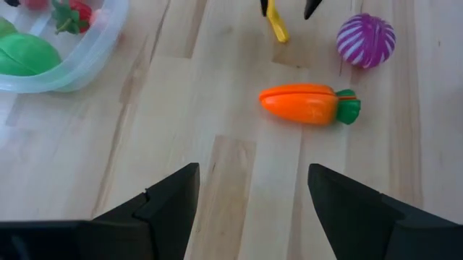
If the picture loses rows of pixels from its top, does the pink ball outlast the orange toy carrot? no
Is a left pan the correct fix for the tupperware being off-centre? yes
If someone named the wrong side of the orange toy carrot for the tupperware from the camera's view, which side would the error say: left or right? right
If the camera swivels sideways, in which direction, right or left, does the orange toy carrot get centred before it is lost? right
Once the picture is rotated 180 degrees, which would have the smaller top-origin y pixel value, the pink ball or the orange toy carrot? the orange toy carrot
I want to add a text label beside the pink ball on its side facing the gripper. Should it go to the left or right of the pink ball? left
